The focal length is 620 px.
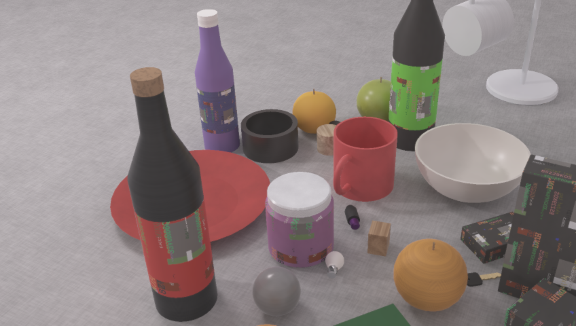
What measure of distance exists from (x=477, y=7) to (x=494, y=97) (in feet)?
0.612

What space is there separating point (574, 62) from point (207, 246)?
3.027ft

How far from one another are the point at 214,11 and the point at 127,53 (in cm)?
51.8

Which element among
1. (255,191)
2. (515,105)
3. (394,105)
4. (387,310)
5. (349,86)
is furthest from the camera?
(349,86)

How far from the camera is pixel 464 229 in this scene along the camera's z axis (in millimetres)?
811

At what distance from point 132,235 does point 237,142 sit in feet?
0.888

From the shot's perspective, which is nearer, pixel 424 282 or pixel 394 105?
pixel 424 282

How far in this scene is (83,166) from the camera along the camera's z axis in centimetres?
101.0

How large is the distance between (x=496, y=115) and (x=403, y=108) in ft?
0.737

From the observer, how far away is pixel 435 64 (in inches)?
36.71

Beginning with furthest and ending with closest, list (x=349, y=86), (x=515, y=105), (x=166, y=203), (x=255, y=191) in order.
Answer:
(x=349, y=86)
(x=515, y=105)
(x=255, y=191)
(x=166, y=203)

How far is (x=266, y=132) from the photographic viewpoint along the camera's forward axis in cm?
106.2

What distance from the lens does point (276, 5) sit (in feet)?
5.250

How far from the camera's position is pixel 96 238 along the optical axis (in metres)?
0.860

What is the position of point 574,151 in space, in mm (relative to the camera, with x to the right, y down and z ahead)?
(457, -18, 992)

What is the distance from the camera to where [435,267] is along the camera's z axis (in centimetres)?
68.4

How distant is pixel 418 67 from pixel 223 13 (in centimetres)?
76.7

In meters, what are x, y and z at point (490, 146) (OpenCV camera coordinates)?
(0.309, -0.025, 0.949)

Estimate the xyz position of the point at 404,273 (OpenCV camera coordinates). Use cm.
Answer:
(13.1, 12.4, 69.9)

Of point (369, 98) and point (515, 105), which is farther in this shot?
point (515, 105)

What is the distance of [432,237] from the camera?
83.4 centimetres

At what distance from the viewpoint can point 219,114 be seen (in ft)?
3.224
